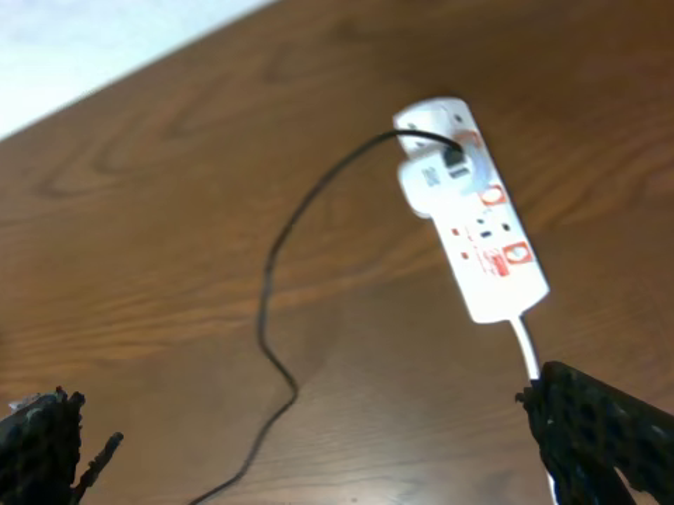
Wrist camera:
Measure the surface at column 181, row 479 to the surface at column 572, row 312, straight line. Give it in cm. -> 40.4 cm
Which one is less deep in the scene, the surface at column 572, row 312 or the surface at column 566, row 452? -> The surface at column 566, row 452
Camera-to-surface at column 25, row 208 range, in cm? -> 56.0 cm
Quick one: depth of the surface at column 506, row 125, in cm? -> 44.5 cm
